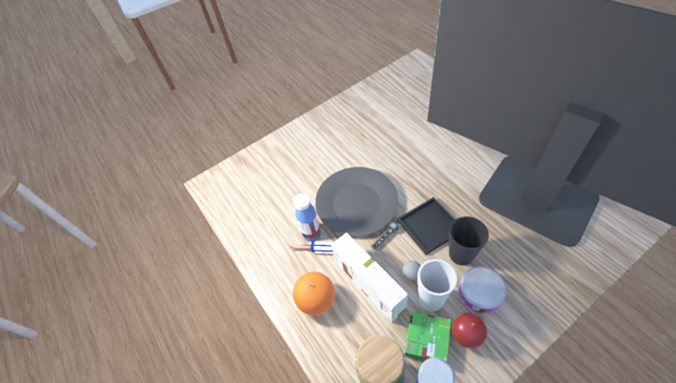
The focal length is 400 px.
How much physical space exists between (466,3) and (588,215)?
1.707 feet

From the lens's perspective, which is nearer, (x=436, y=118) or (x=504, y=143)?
(x=504, y=143)

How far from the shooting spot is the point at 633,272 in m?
1.385

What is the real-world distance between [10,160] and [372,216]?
81.83 inches

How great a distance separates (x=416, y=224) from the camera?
2.916 feet

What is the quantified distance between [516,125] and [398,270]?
1.234ft

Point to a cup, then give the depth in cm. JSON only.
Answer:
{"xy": [467, 238], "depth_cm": 82.9}

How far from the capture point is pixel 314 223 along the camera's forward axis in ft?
2.763

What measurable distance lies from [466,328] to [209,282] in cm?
110.0

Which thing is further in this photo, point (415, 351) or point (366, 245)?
point (366, 245)

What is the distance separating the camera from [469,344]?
2.291 feet

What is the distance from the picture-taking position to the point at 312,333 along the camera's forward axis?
2.545ft

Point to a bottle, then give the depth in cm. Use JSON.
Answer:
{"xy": [307, 219], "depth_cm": 81.4}

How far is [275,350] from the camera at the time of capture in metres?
1.353

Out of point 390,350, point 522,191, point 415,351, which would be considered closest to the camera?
point 390,350

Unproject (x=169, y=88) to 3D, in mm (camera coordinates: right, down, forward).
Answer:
(-946, -575, 2229)

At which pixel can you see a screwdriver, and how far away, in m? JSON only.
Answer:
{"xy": [316, 246], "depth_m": 0.857}

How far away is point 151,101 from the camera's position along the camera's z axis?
7.155 feet

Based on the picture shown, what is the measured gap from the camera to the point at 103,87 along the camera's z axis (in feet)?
7.540

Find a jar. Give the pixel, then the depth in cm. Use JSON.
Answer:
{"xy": [380, 361], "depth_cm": 61.7}

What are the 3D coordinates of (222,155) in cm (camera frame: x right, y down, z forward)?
(-55.0, -17.3, 189.8)
